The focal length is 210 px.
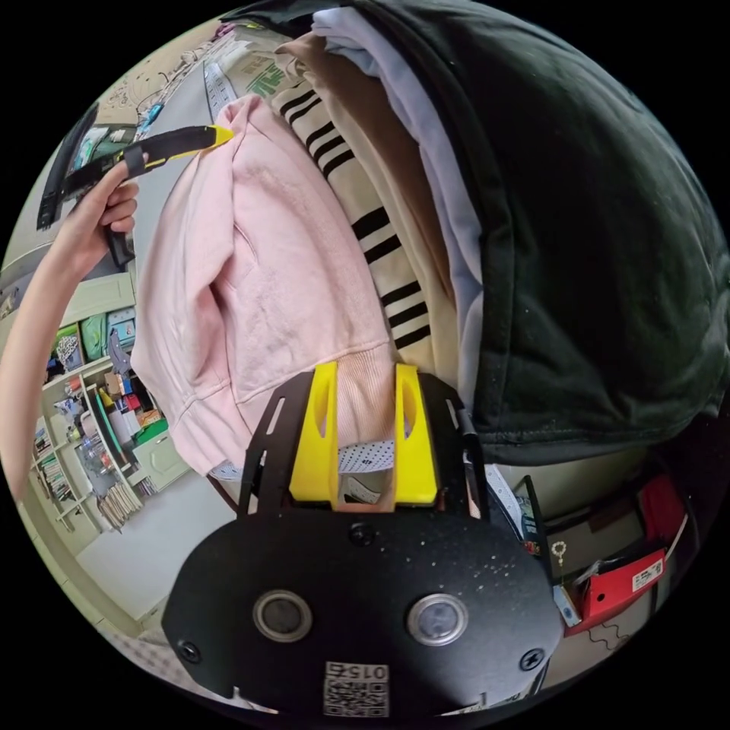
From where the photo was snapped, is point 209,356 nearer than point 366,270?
No

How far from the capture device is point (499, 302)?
0.070 metres

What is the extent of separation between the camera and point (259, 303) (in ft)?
0.475

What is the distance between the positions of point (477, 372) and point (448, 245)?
64 mm

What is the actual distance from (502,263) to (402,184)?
0.247 ft

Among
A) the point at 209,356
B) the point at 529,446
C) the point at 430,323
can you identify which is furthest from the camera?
the point at 209,356

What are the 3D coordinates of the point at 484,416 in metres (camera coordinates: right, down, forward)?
(0.059, 0.023, 0.093)

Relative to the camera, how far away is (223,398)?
20.5 cm

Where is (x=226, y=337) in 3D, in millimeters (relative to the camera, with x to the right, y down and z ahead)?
(-133, -31, 183)

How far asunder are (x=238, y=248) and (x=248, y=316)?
5.7 cm

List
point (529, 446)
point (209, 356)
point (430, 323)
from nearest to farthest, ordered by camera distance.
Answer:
point (529, 446), point (430, 323), point (209, 356)

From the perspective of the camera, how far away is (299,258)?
0.129m

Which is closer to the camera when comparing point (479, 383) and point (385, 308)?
point (479, 383)

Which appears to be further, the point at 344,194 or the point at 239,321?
the point at 239,321

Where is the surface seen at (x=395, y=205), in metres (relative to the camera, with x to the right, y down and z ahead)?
(0.020, -0.096, 0.104)

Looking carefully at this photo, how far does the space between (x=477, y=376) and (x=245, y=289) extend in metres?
0.166

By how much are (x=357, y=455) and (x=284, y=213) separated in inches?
8.22

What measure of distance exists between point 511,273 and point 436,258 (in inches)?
2.04

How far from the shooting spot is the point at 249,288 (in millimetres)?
143

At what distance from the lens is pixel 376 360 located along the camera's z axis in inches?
5.60

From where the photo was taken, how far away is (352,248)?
0.410ft

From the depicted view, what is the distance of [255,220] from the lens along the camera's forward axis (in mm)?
126

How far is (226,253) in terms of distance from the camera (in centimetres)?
13.1
